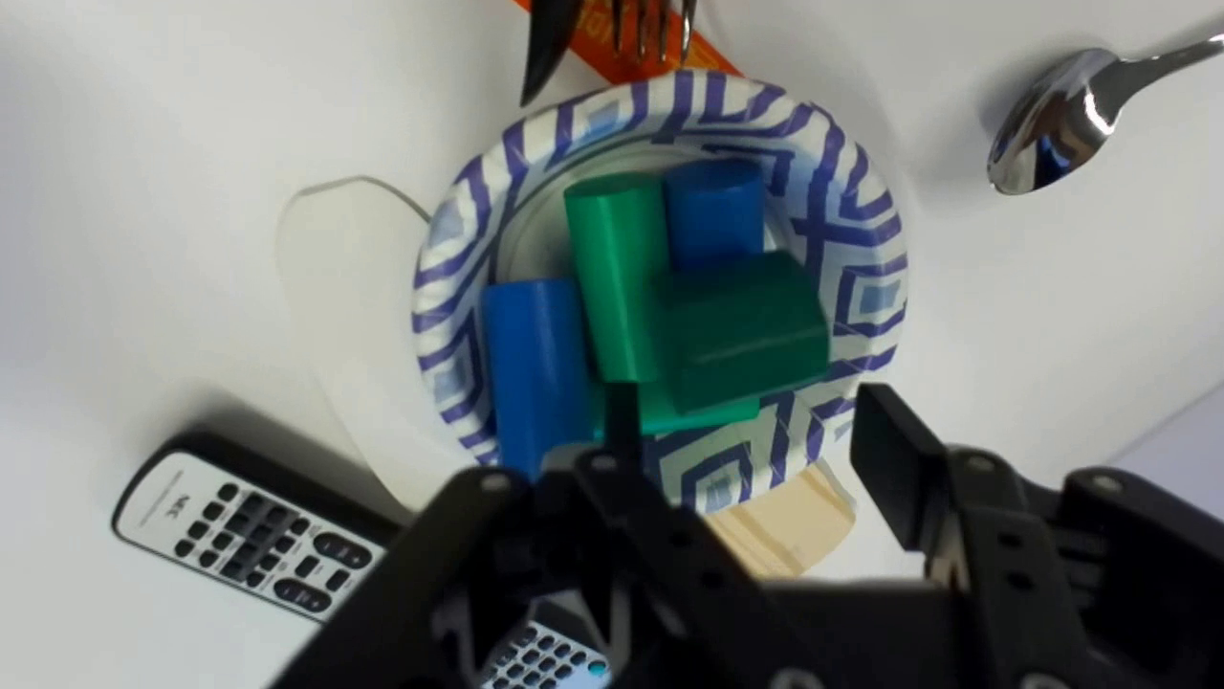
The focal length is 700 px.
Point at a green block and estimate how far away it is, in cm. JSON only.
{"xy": [741, 331], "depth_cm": 18.6}
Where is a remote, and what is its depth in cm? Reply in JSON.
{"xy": [218, 510], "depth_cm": 23.5}
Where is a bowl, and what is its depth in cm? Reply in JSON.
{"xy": [669, 121], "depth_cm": 18.1}
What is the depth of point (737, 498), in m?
0.234
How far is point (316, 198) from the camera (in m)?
0.210
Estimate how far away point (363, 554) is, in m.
0.254
